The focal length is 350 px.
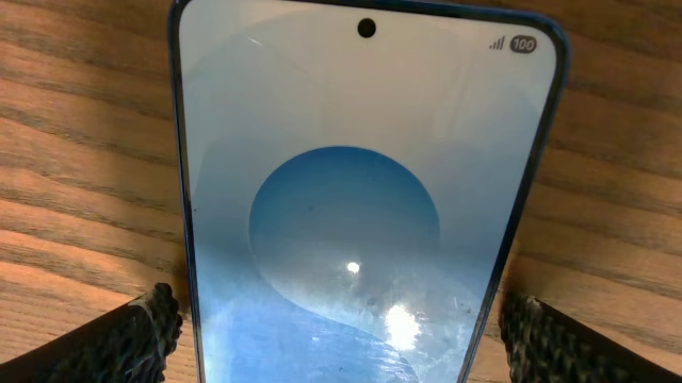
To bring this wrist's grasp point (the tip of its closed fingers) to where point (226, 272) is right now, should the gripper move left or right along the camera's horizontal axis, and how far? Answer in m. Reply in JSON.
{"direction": "left", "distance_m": 0.028}

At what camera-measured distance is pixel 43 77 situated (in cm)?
7.7

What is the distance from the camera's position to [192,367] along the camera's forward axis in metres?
0.10

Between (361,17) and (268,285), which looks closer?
(361,17)

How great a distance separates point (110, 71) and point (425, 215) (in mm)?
76

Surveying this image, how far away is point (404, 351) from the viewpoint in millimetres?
91

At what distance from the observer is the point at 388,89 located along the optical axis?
6.6 centimetres

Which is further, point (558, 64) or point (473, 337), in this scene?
point (473, 337)

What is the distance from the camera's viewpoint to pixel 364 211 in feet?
0.25

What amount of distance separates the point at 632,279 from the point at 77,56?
144 millimetres

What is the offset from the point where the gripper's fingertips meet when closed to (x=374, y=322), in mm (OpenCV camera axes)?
(9, 0, -7)

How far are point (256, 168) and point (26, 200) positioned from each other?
0.07 m

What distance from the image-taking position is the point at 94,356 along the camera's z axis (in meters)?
0.06

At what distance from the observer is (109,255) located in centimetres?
9.4

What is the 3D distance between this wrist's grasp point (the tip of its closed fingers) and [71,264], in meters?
0.08

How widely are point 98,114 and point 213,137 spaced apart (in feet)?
0.10

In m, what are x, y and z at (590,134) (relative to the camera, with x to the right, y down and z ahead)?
(0.055, -0.013, 0.076)

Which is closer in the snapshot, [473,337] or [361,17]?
[361,17]

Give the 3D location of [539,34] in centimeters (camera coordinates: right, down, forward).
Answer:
(3.5, -2.8, 6.1)

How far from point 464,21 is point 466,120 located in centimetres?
1.8

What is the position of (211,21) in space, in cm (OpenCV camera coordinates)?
(-2.5, -3.2, 6.4)

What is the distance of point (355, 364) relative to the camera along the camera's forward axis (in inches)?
3.69

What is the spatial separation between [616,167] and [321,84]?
0.07m

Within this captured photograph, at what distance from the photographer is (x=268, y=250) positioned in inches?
3.22
